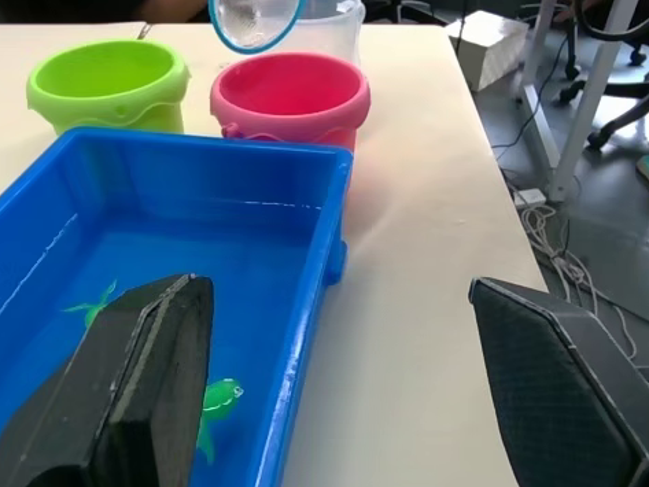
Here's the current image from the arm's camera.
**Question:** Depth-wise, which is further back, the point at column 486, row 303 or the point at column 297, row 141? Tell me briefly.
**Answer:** The point at column 297, row 141, by depth.

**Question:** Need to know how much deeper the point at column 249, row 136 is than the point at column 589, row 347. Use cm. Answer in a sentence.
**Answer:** Depth difference is 26.3 cm.

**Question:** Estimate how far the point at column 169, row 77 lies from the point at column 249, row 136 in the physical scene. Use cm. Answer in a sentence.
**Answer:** I'd say 7.7 cm.

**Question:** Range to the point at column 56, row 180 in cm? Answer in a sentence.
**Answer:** I'd estimate 31.2 cm.

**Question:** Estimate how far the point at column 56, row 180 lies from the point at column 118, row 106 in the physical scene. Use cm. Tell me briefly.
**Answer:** Looks like 6.4 cm.

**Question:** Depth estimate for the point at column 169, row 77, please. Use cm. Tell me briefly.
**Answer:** 35.9 cm.

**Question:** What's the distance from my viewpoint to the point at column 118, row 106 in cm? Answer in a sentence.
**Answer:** Its depth is about 34.4 cm.

